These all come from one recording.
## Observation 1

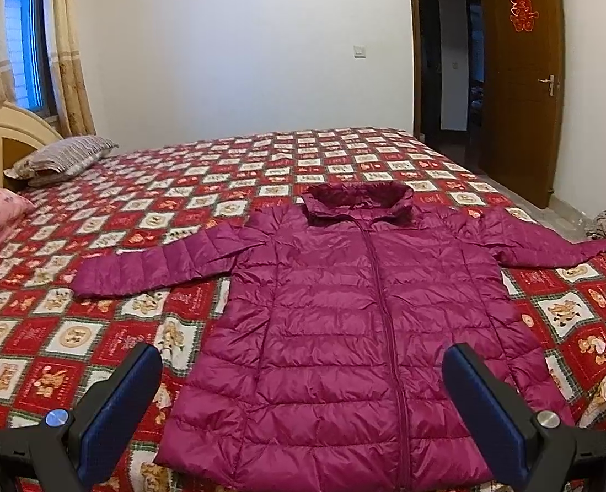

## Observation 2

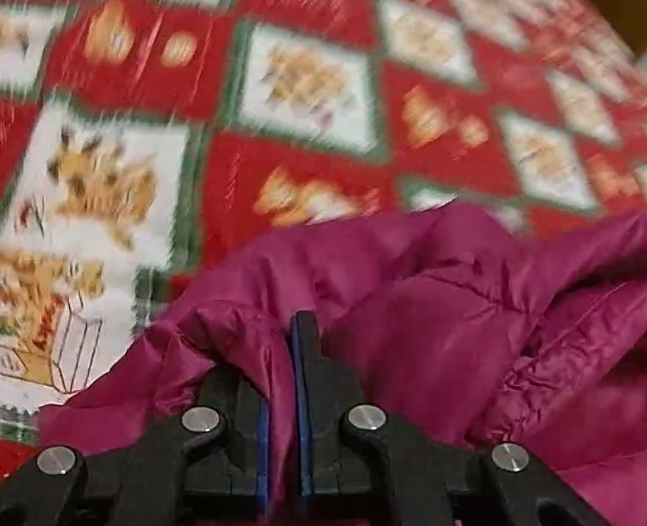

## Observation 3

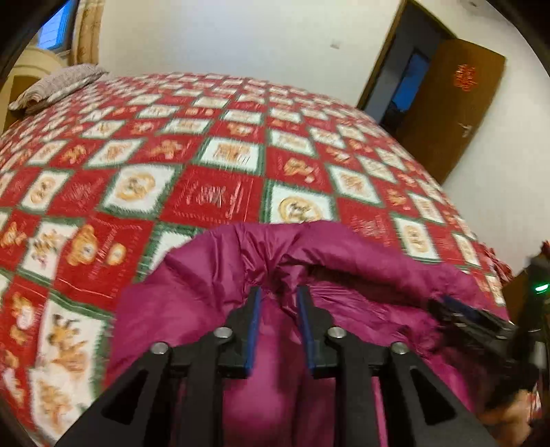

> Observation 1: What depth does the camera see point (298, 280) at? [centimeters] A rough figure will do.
42
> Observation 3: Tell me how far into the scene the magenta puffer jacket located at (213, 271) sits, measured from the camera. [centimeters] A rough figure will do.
14
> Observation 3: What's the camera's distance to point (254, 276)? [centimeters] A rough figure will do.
15
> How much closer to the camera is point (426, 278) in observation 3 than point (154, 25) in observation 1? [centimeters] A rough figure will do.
162
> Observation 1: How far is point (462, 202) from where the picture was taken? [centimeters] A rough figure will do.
67
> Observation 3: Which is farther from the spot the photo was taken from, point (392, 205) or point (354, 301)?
point (392, 205)
